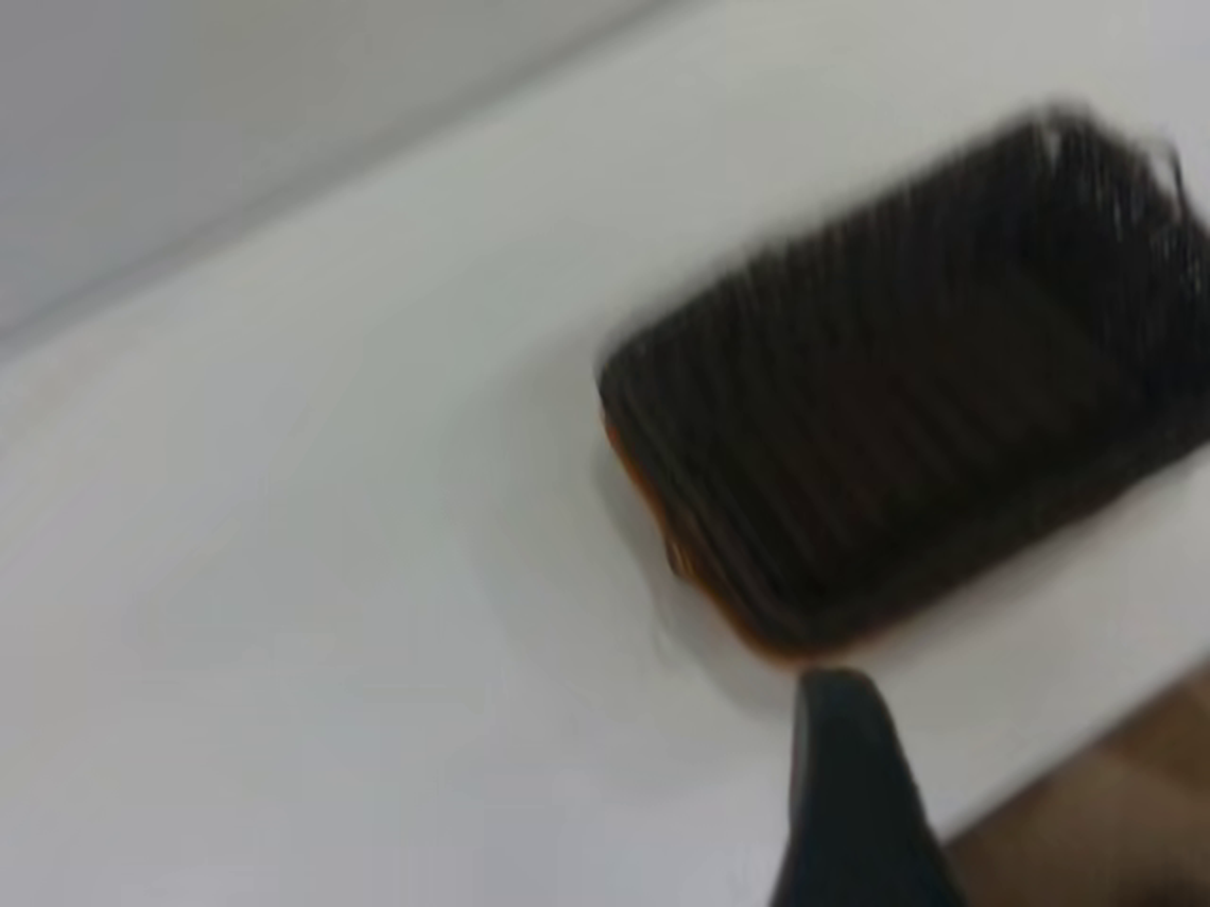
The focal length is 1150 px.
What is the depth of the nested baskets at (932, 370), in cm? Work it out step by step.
Real size ≈ 18.9 cm
Edge pixels: (846, 214), (1028, 543)
Apparent size = √((1028 − 846)² + (543 − 214)²) = 376 px
Depth = focal length × real size / apparent size = 1150 × 18.9 / 376 = 57.8 cm
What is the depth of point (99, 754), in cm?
62.1
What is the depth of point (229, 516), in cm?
67.1
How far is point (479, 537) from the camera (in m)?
0.66
